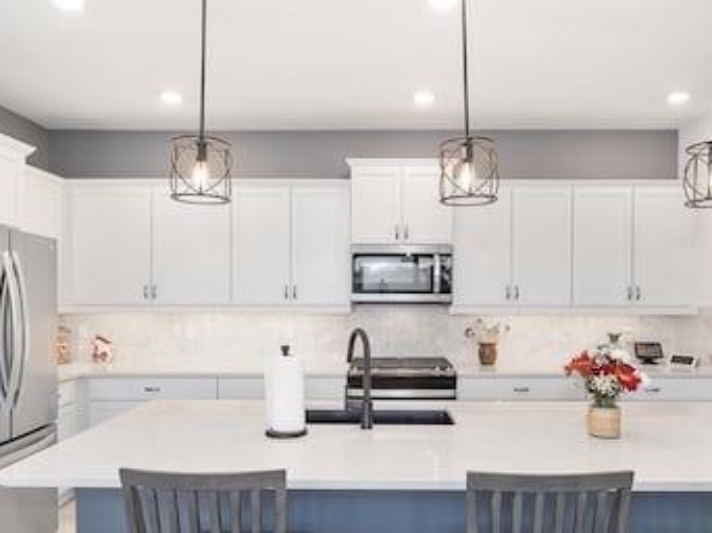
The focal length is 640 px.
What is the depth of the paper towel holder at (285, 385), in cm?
236.6
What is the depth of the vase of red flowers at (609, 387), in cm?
238.1
